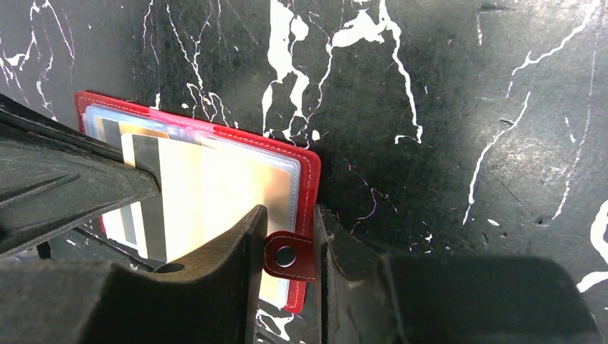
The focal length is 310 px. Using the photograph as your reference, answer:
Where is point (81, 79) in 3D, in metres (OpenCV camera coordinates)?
(-0.132, -0.057, 0.182)

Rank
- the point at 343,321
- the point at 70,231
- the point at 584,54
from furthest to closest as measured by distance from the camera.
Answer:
the point at 70,231, the point at 584,54, the point at 343,321

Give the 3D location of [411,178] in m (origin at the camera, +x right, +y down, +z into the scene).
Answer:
(0.044, 0.001, 0.127)

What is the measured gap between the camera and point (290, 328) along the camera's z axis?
19.9cm

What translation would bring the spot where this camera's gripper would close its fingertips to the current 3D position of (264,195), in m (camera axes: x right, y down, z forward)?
(-0.012, -0.008, 0.001)

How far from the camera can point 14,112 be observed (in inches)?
5.48

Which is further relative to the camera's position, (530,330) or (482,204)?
(482,204)

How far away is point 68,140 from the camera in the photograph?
5.80 inches

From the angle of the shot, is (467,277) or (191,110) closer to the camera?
(467,277)

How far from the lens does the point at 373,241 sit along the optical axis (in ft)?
0.48

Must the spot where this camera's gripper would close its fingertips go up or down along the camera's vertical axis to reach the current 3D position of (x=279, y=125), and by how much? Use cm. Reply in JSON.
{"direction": "up", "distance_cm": 4.0}

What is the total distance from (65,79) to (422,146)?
0.685 ft

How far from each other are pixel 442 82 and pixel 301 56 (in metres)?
0.06

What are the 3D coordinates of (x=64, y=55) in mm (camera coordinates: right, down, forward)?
(-141, -70, 180)

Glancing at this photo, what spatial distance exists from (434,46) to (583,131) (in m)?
0.06

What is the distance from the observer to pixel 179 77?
0.503 ft

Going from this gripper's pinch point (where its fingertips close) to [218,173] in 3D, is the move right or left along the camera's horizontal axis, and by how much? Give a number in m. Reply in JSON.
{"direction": "left", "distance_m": 0.036}

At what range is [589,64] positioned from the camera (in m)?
0.09

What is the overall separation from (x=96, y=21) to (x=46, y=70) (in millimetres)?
63

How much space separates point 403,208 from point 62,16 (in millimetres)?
205

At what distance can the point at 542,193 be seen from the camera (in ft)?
0.36

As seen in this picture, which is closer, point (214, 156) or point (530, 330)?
point (530, 330)

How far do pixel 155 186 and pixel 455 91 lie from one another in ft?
0.50

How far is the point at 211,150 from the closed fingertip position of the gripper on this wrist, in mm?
49

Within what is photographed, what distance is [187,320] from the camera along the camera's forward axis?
5.4 cm

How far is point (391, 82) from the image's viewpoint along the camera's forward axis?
0.379 feet

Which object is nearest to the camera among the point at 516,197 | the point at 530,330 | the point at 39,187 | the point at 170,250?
the point at 530,330
